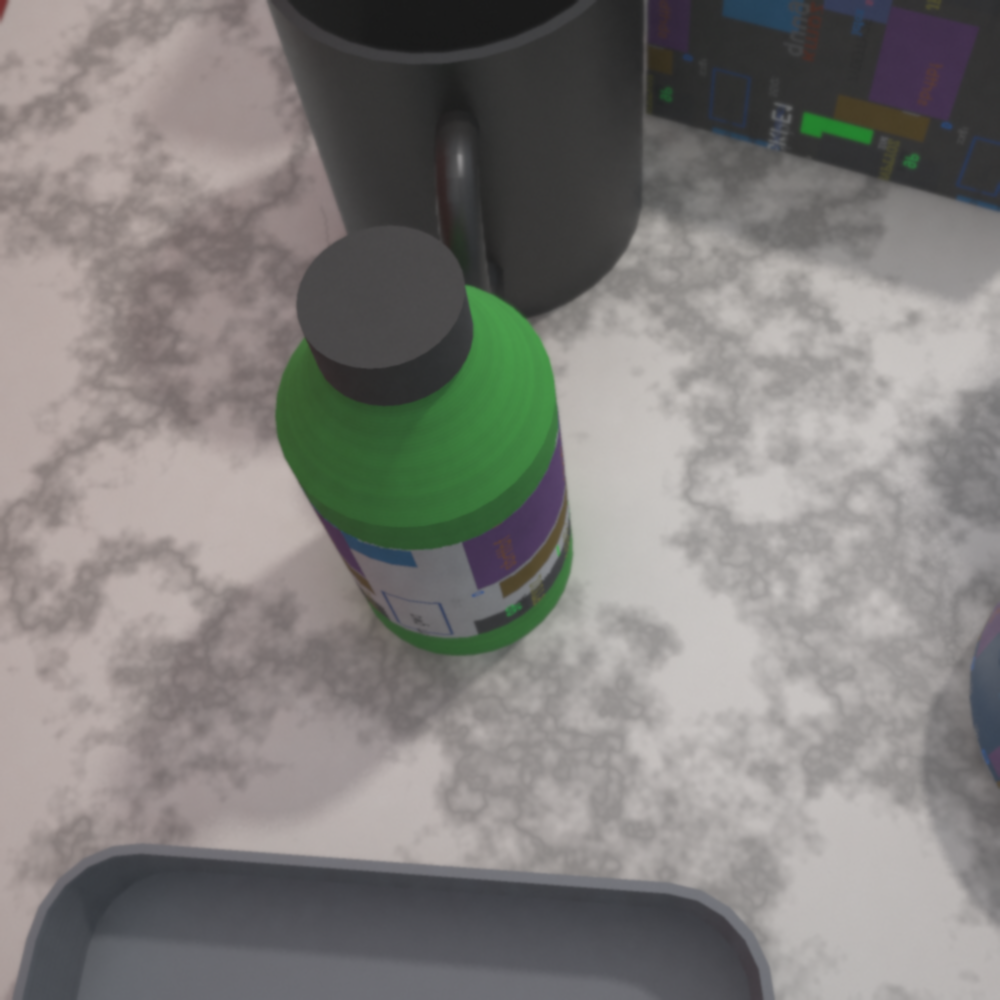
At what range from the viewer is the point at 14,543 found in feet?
1.076

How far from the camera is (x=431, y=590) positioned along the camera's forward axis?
25.9cm

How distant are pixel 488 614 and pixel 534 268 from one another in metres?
0.101

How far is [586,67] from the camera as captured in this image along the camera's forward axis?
26.9 cm

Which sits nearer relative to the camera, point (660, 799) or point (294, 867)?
point (294, 867)

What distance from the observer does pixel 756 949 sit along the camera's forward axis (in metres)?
0.238

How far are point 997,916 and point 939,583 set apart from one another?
0.079 meters

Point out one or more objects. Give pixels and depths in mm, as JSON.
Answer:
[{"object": "bottle", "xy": [428, 442], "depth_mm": 219}]

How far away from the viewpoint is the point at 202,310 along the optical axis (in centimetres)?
35.5

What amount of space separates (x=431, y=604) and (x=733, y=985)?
10.6cm

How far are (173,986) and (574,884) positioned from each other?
0.099 m

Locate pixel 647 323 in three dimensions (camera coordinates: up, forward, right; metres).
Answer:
(0.050, 0.338, 0.042)

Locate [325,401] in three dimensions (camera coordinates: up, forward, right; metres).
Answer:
(0.018, 0.221, -0.033)

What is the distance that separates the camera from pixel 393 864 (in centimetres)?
25.2

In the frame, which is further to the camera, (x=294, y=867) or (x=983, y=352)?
(x=983, y=352)

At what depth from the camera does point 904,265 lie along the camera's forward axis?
13.27 inches

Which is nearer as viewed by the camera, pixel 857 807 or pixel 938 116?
pixel 857 807

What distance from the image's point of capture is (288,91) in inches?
15.33
